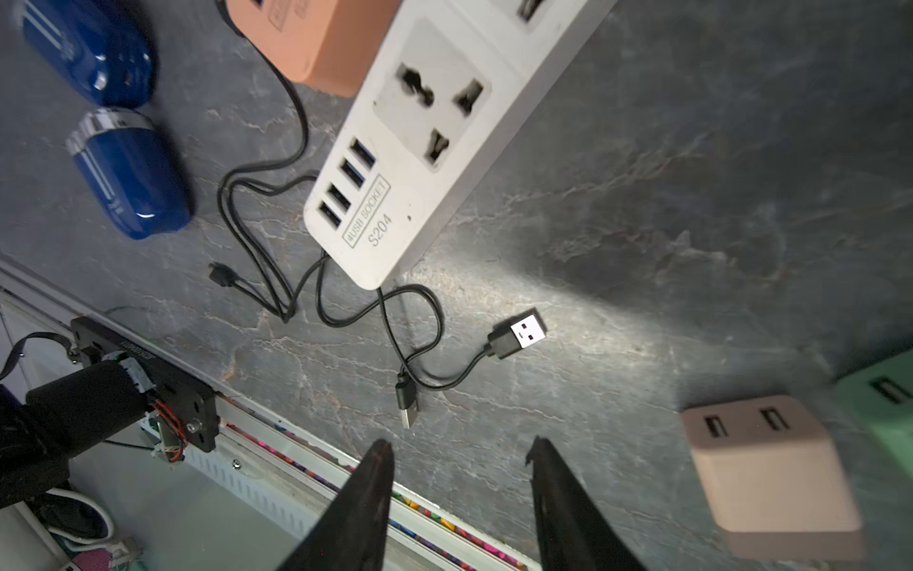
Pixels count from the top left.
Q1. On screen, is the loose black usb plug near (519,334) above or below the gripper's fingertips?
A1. above

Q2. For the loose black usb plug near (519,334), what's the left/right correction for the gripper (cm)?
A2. right by 2.8

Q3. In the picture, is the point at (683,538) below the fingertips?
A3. yes

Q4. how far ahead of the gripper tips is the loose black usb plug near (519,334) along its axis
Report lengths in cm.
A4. 6.5

